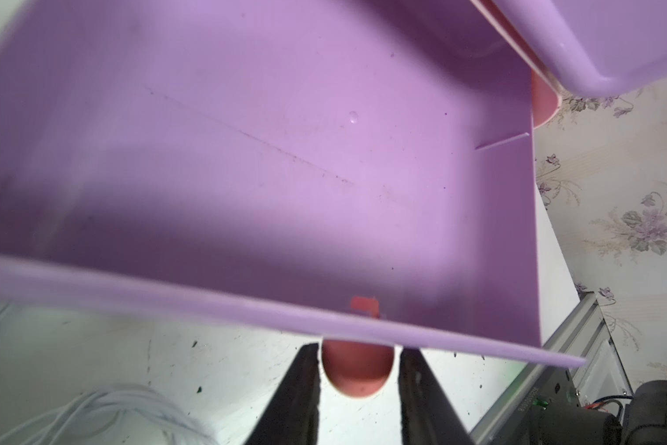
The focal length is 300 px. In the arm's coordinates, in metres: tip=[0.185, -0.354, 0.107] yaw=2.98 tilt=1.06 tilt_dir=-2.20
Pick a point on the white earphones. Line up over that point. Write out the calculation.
White earphones: pixel (127, 399)
Spot straight below the gripper: (360, 355)
Gap right in the image ≈ -0.052 m
Gap up in the image ≈ -0.019 m
Image right, in the arm's axes = (cos(yaw), sin(yaw)) = (cos(2.98), sin(2.98)) = (-0.987, 0.161)
Image up, in the arm's axes = (-sin(yaw), cos(yaw)) = (-0.161, -0.987)
Move = gap right × image right + gap up × image up = -0.052 × (-0.987, 0.161) + (-0.019) × (-0.161, -0.987) = (0.054, 0.010) m
Goal = tip + move = (0.185, -0.354) + (0.054, 0.010) = (0.239, -0.344) m
Distance to move = √(0.054² + 0.010²) = 0.055 m
Lined up before moving (within 0.02 m)? 0.055 ≥ 0.02, so no
